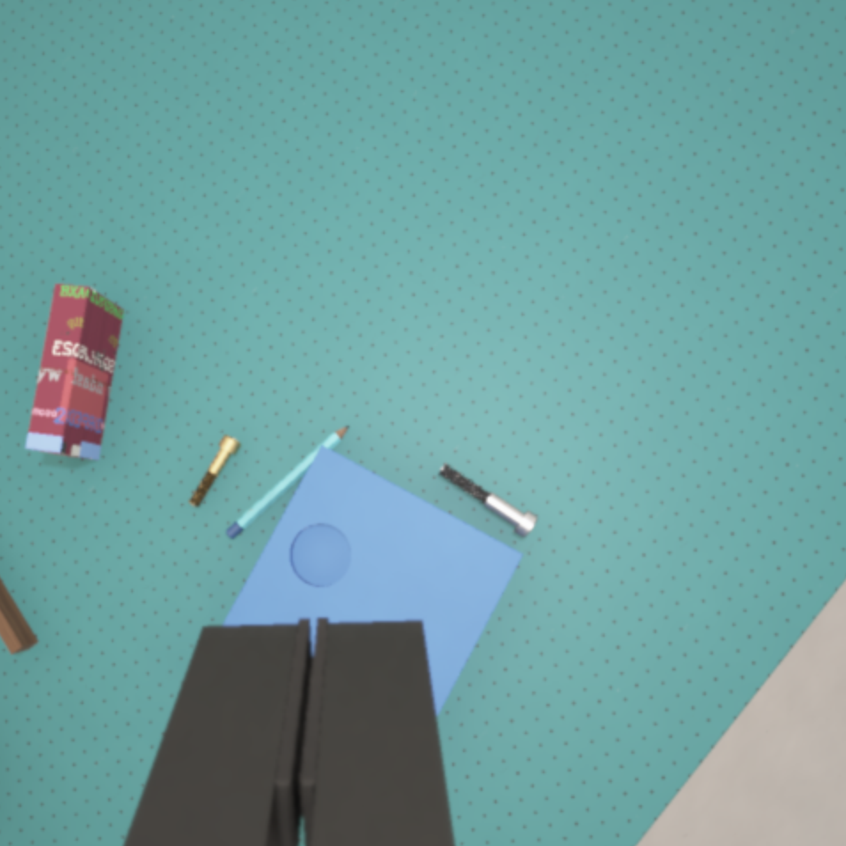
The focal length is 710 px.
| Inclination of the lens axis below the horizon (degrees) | 81 deg |
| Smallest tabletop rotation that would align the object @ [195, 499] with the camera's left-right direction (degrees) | 59 deg |
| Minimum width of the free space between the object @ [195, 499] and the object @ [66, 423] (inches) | 2.7 inches |
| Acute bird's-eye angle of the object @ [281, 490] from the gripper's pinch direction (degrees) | 41 deg |
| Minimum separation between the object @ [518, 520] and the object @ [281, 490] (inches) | 2.5 inches |
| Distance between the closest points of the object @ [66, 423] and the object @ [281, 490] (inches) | 3.9 inches |
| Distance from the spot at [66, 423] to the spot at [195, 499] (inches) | 3.5 inches |
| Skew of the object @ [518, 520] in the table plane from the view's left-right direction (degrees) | 34 deg |
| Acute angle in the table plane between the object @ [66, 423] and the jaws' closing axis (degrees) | 81 deg |
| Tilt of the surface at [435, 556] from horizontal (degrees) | 0 deg |
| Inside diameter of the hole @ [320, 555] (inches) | 1.4 inches |
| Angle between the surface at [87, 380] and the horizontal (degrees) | 90 deg |
